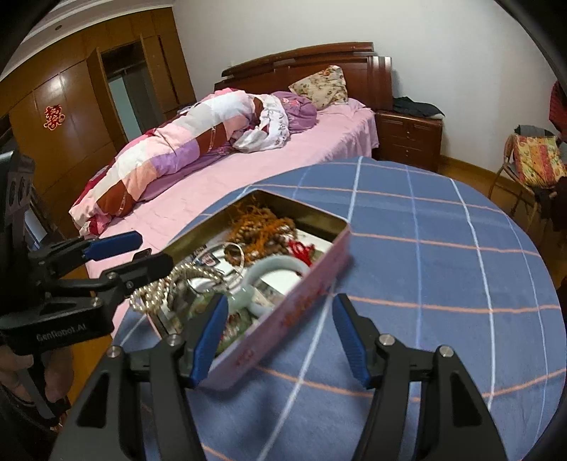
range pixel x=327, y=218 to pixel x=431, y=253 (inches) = 5
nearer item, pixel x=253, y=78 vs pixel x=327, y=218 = pixel x=327, y=218
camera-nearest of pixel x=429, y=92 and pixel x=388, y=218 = pixel x=388, y=218
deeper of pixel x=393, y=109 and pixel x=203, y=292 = pixel x=393, y=109
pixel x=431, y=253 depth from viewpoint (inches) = 8
